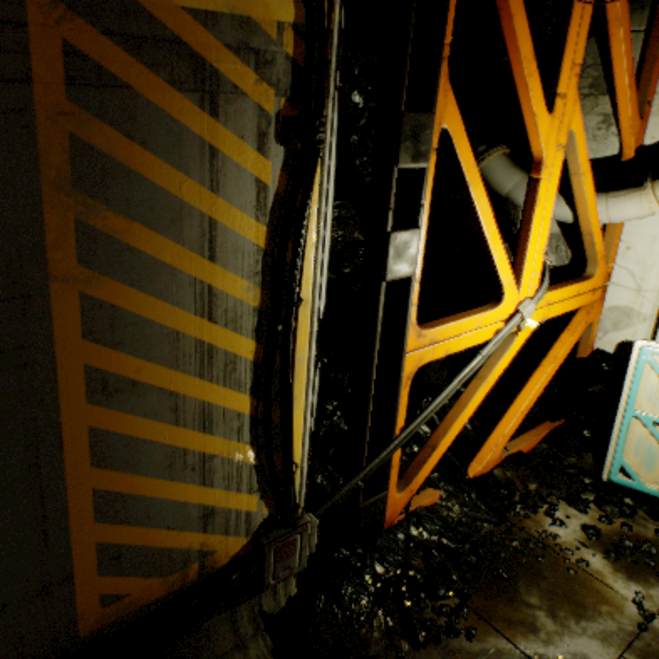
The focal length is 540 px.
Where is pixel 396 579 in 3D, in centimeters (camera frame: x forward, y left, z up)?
(620, -65, -262)

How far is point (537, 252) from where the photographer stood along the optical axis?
6930 mm

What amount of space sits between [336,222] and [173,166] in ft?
12.6

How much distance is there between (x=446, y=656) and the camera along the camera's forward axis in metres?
5.54

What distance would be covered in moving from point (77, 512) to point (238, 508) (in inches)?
58.4

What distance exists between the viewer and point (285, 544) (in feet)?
16.9

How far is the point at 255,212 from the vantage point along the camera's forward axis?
12.6 ft

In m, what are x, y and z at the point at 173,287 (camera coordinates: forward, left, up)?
(3.59, 1.09, 0.30)

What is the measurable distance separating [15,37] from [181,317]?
1989mm

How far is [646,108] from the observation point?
767cm

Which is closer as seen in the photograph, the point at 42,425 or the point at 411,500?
the point at 42,425

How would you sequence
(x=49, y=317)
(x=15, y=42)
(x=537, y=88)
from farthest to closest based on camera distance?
(x=537, y=88) → (x=49, y=317) → (x=15, y=42)

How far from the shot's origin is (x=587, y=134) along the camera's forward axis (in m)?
8.40

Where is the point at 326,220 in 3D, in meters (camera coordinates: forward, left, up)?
(5.27, 0.06, 1.10)

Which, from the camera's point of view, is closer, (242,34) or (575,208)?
(242,34)

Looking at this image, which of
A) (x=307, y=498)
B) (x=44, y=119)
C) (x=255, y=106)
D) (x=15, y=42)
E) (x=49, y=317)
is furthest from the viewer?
(x=307, y=498)

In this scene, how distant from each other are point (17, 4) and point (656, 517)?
8713mm

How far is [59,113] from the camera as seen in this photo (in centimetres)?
270

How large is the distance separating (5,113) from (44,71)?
0.31m

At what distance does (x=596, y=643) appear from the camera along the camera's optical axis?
19.4 ft

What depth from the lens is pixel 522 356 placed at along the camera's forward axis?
943 centimetres

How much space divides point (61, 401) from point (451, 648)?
4420 mm

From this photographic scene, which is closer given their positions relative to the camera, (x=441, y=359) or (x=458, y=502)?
(x=458, y=502)
